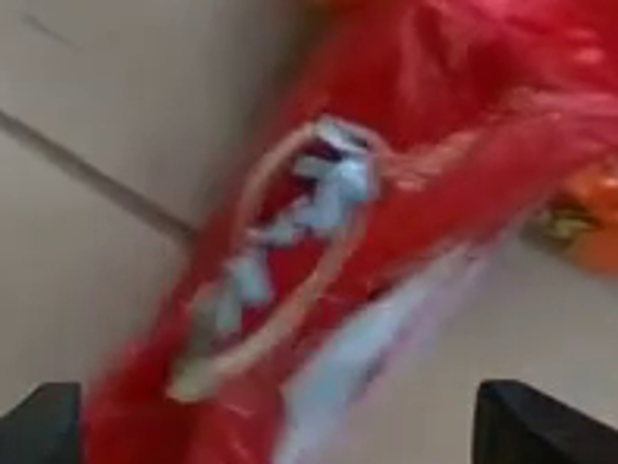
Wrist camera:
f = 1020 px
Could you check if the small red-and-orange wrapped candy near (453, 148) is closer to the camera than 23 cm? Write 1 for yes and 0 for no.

1

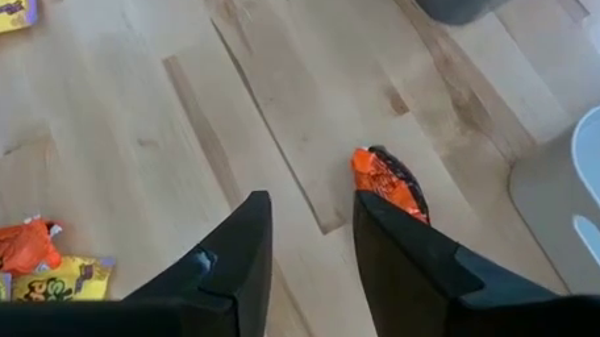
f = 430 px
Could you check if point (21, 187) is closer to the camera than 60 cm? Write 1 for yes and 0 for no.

1

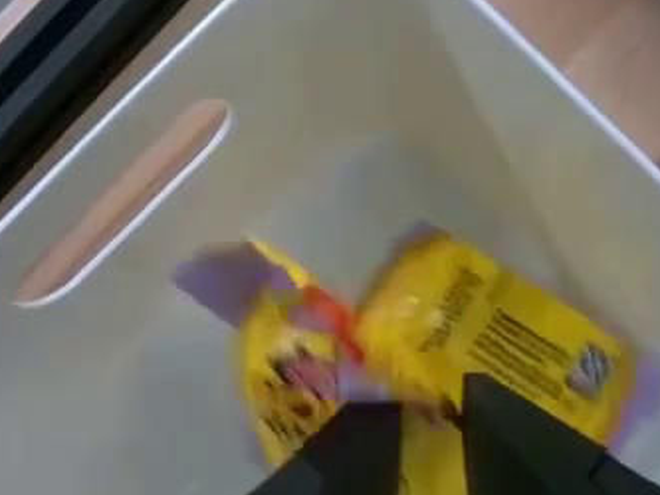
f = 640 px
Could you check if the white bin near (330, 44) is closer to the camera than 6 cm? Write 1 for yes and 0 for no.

0

